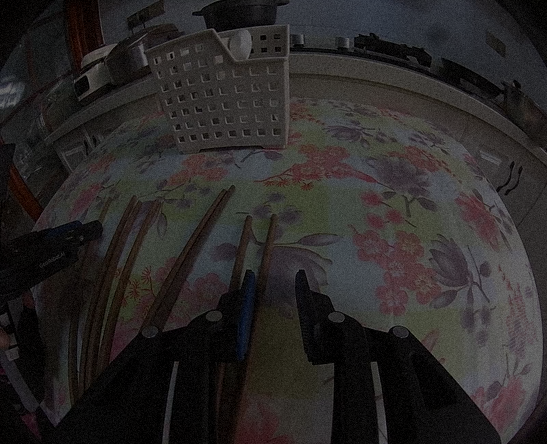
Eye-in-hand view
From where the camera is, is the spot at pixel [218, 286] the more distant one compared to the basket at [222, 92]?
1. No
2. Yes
1
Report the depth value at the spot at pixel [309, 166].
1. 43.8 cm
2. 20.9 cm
2
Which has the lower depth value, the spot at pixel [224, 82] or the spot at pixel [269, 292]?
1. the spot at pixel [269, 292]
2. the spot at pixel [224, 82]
1
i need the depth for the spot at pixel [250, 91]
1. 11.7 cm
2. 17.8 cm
2
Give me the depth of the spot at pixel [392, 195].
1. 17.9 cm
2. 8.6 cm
1
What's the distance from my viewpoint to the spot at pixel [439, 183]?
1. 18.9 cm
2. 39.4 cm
1
